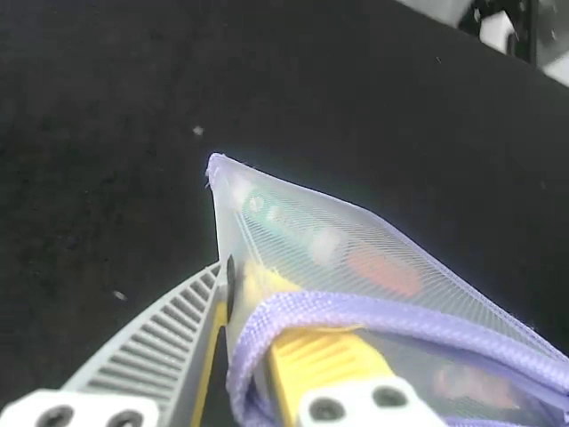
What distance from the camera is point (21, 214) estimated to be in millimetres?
259

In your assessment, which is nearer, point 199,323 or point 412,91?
point 199,323

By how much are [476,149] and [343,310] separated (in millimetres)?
301

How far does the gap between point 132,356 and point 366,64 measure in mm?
314

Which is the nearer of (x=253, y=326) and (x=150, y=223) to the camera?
(x=253, y=326)

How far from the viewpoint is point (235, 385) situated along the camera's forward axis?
10.0 cm

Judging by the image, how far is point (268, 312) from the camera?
9.6 cm

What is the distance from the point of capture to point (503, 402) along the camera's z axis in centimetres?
12.3

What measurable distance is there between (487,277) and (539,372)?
0.750ft

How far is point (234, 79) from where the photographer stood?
312 millimetres

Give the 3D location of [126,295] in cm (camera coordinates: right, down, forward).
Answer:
(-9.5, 5.7, 26.1)

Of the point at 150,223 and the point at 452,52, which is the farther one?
the point at 452,52

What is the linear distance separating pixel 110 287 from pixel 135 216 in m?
0.049

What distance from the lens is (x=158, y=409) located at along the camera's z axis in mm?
75

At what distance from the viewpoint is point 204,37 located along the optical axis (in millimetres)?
315

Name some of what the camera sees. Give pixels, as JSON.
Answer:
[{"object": "pouch", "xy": [356, 258]}]

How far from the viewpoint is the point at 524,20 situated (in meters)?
1.002

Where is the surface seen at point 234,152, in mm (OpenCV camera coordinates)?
(-30, -41, 299)
